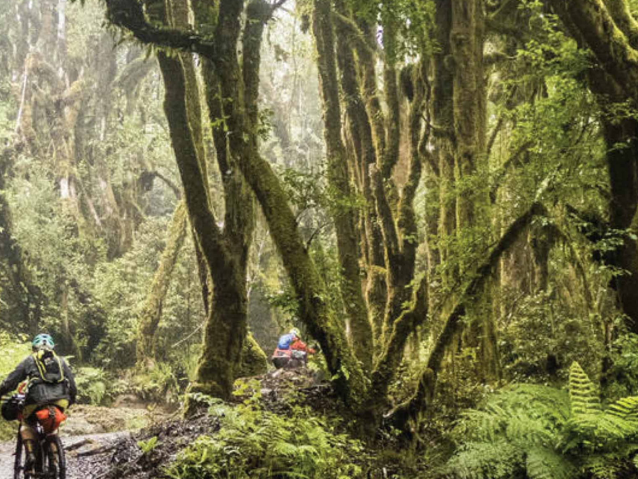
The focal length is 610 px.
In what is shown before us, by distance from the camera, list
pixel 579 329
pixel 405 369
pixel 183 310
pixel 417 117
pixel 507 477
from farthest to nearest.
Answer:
pixel 183 310
pixel 417 117
pixel 579 329
pixel 405 369
pixel 507 477

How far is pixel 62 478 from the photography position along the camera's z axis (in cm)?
720

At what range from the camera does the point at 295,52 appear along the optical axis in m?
13.8

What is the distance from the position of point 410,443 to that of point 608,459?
2.24 meters

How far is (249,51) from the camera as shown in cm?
799

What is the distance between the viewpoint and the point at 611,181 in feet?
25.2

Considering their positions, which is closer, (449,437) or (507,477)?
(507,477)

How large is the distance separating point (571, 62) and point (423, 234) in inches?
432

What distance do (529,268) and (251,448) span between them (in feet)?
37.3

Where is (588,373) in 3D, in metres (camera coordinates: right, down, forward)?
(3.75, 1.86, 8.26)

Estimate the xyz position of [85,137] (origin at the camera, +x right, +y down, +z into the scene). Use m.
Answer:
(-9.63, -4.21, 25.65)

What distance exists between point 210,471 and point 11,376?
348cm

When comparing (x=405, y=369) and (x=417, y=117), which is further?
(x=417, y=117)

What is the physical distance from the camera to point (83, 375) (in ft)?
61.8

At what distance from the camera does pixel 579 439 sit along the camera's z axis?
526 centimetres

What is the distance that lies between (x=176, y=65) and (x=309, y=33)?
659cm

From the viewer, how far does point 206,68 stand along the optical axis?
8.65m

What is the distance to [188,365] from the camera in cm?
1901

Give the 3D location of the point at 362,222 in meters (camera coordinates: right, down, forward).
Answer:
(0.90, -0.36, 12.42)

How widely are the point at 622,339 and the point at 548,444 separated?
1.93 meters

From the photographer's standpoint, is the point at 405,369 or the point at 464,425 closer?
the point at 464,425

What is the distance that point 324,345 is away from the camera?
6595 mm

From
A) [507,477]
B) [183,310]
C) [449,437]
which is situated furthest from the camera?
[183,310]
